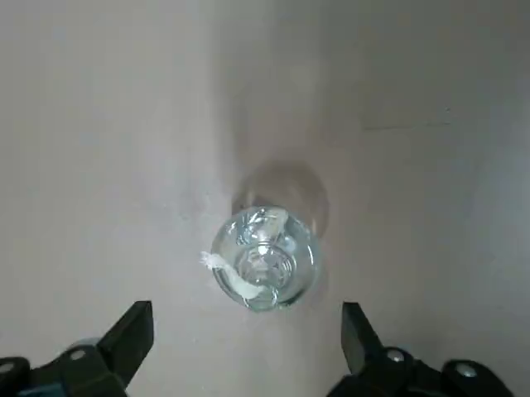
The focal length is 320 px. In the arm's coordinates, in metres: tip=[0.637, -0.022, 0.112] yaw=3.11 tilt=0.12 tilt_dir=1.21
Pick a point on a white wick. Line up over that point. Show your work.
White wick: at (240, 285)
Going straight down, the gripper lands at: (255, 274)
Error right in the picture ≈ -0.008 m
Error up in the picture ≈ -0.003 m
Picture right, in the arm's axes = (cos(yaw), sin(yaw)) = (cos(3.11), sin(3.11)) = (-1.000, 0.032)
Picture up, in the arm's axes = (-sin(yaw), cos(yaw)) = (-0.032, -1.000)
Move = error right · picture right + error up · picture up = -0.008 · (-1.000, 0.032) + (-0.003) · (-0.032, -1.000) = (0.008, 0.003) m
New position = tip + move = (0.637, -0.022) + (0.008, 0.003) = (0.645, -0.019) m
Length of the move = √(0.008² + 0.003²) = 0.009 m
Lined up already (within 0.02 m)? 0.009 < 0.02, so yes
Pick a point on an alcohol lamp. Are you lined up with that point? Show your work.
Alcohol lamp: at (265, 260)
Going straight down, the gripper lands at: (255, 274)
Error right in the picture ≈ 0.005 m
Error up in the picture ≈ 0.001 m
Picture right, in the arm's axes = (cos(yaw), sin(yaw)) = (cos(3.11), sin(3.11)) = (-1.000, 0.032)
Picture up, in the arm's axes = (-sin(yaw), cos(yaw)) = (-0.032, -1.000)
Move = error right · picture right + error up · picture up = 0.005 · (-1.000, 0.032) + 0.001 · (-0.032, -1.000) = (-0.005, -0.001) m
New position = tip + move = (0.637, -0.022) + (-0.005, -0.001) = (0.632, -0.023) m
Length of the move = √((-0.005)² + (-0.001)²) = 0.005 m
Lined up (within 0.02 m)? 0.005 < 0.02, so yes
